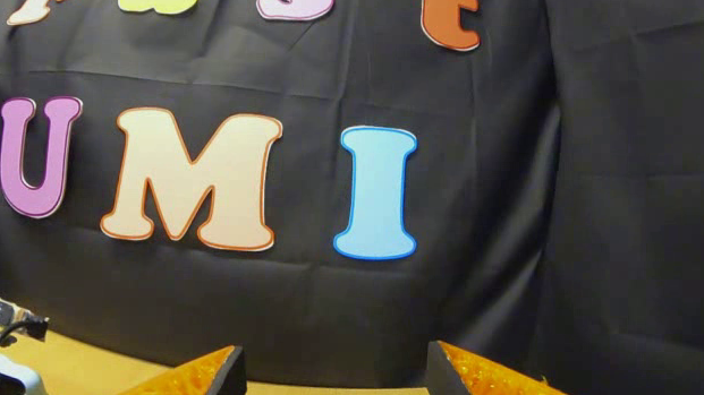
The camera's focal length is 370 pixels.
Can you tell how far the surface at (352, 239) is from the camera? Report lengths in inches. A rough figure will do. 30 inches
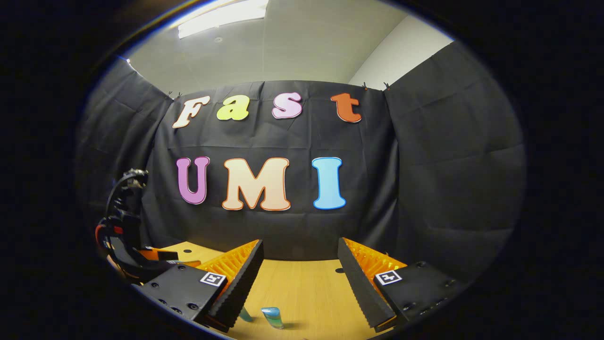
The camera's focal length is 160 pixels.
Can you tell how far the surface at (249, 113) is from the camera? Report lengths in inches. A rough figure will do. 36 inches
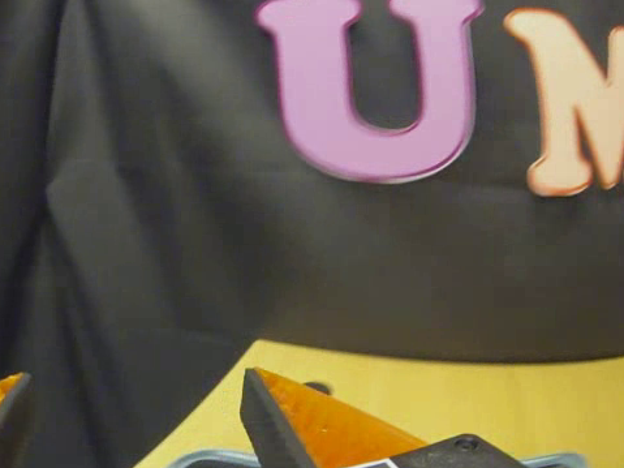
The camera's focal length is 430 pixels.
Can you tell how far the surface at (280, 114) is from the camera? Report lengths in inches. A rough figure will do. 23 inches
